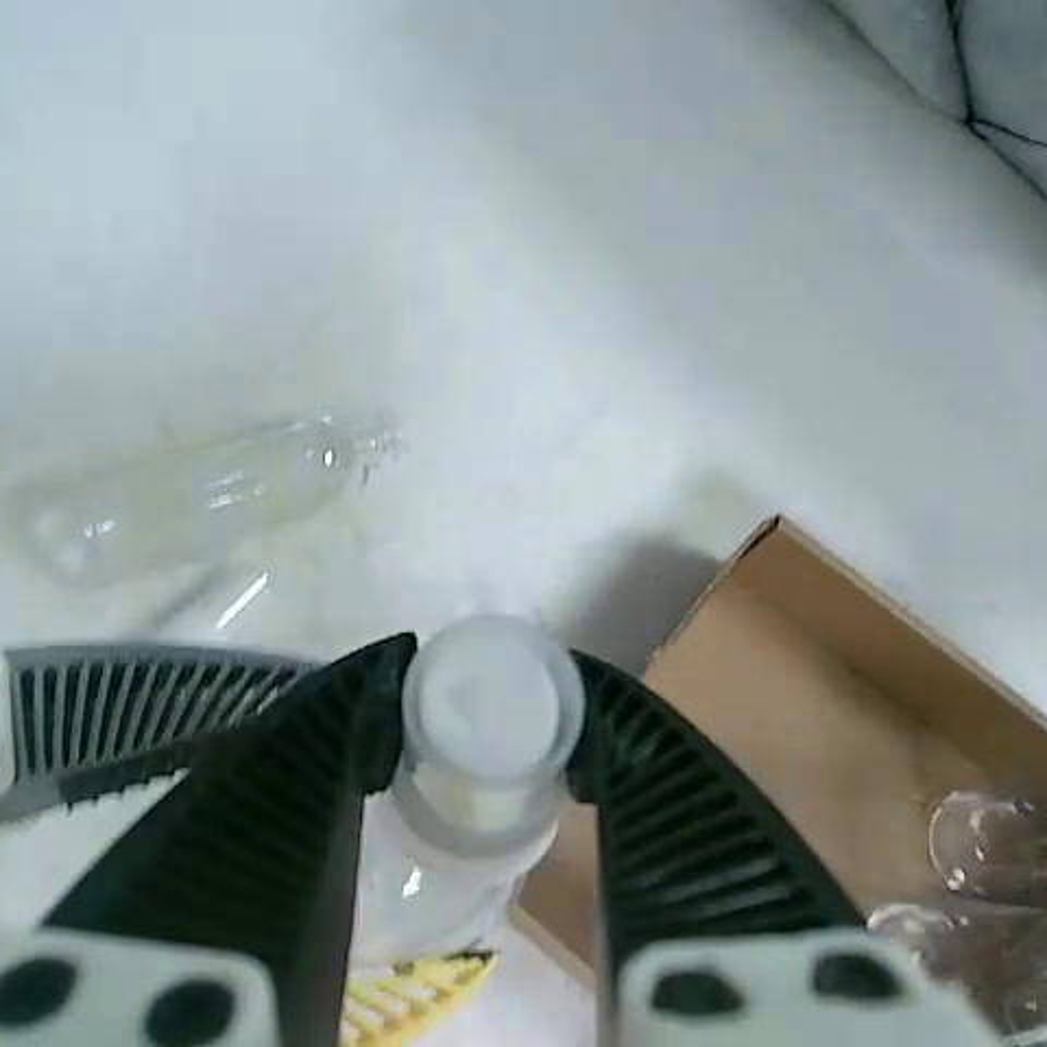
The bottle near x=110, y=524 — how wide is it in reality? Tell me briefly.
Roughly 4.2 cm.
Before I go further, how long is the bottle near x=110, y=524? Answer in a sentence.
It's 12.0 cm long.
